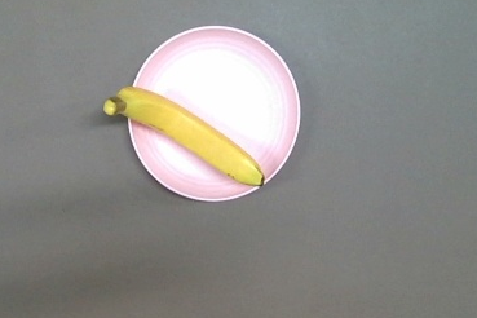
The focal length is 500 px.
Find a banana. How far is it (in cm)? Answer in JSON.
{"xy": [142, 105], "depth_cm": 53.1}
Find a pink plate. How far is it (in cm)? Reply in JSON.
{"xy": [222, 73], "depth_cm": 57.2}
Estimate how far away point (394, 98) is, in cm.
58.5
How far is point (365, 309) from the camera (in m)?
0.647
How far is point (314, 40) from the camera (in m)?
0.571
